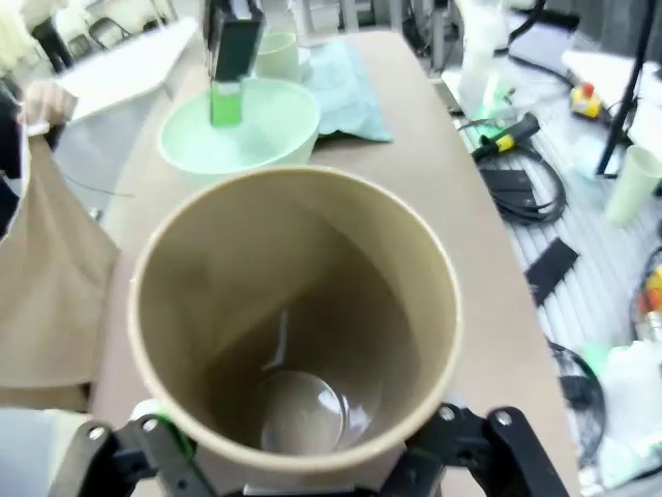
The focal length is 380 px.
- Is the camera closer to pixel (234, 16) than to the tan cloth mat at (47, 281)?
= Yes
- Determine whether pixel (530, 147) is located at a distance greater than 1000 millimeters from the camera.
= No
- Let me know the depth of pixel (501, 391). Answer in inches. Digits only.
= 14.3
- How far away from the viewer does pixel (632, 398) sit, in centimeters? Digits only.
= 35.3
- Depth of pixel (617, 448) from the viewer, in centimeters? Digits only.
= 37.2
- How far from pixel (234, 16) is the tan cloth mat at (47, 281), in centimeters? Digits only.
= 41.5
